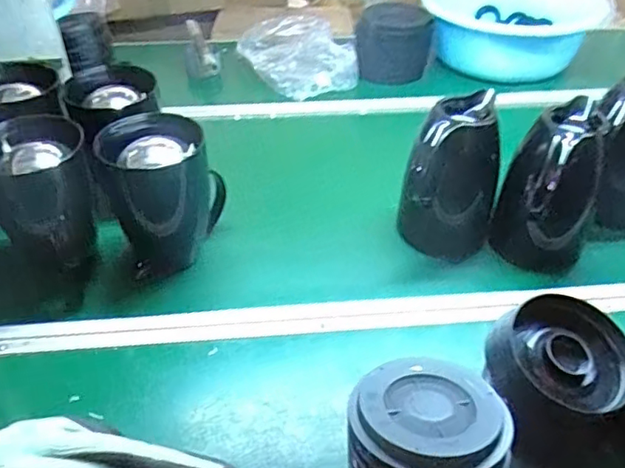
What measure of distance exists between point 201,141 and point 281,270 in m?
0.234

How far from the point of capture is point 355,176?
1.015 m

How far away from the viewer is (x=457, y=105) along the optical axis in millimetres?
767

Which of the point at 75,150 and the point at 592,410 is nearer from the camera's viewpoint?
the point at 592,410

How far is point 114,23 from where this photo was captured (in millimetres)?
1785

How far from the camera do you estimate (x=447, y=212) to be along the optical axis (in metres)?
0.823

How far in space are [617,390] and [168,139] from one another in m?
0.559

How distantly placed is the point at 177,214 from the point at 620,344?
528 millimetres

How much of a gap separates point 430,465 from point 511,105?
0.858m

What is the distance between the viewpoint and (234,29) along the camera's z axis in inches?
78.66

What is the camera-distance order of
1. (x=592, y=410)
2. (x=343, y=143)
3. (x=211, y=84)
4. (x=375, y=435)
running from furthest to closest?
(x=211, y=84), (x=343, y=143), (x=592, y=410), (x=375, y=435)

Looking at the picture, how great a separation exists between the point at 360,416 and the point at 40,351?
1.448ft

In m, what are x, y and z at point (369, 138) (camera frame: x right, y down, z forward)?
(0.106, -0.177, 1.080)

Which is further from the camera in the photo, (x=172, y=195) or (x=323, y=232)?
(x=323, y=232)

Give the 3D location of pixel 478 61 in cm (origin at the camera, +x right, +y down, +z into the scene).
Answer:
(36.3, -37.8, 128.4)

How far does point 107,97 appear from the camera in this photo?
2.693ft

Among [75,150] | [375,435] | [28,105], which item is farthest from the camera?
[28,105]

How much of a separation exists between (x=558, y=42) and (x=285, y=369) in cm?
99.3

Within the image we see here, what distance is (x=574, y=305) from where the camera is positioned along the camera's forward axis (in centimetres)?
57.0

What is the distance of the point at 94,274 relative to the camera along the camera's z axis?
2.656ft

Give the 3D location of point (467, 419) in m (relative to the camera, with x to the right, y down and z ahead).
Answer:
(0.118, 0.142, 0.445)

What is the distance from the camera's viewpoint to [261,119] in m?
1.117

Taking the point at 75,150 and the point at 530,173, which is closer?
the point at 75,150
